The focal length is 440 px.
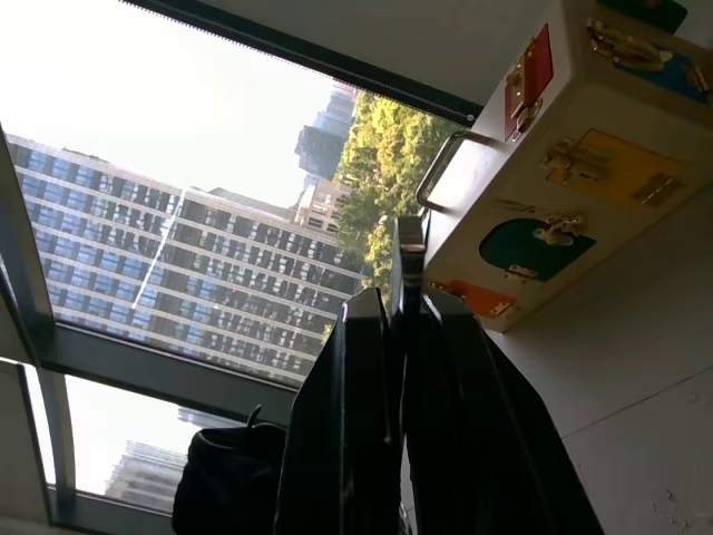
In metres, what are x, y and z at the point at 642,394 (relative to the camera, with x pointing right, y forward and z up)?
(0.200, 0.299, -0.084)

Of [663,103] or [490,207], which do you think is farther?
[490,207]

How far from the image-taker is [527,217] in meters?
0.338

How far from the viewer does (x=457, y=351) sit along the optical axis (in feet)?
0.229

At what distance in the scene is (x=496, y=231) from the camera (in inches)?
14.09

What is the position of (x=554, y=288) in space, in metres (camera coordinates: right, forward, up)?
(0.190, 0.408, -0.016)

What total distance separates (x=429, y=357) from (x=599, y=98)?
0.245 m

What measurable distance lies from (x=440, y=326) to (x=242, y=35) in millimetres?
786

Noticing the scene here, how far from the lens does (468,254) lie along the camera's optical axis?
0.389m

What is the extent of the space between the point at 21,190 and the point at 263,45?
31.57 inches

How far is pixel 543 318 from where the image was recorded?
1.444ft

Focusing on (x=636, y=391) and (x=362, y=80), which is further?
(x=362, y=80)

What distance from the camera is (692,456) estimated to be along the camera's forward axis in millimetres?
252

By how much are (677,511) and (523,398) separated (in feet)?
0.892

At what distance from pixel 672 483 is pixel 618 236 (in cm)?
17.2

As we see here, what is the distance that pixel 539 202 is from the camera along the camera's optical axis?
0.323 m

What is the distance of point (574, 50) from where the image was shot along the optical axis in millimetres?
260

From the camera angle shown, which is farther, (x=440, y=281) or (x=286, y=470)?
(x=440, y=281)

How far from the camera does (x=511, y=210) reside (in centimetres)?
33.5

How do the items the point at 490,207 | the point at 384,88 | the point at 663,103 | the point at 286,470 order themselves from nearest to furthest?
the point at 286,470 < the point at 663,103 < the point at 490,207 < the point at 384,88

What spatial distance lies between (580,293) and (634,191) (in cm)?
12.1

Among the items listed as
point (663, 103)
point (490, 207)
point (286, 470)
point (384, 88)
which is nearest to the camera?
point (286, 470)

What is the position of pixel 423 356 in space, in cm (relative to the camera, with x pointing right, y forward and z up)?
(1.2, 7.4, -1.4)
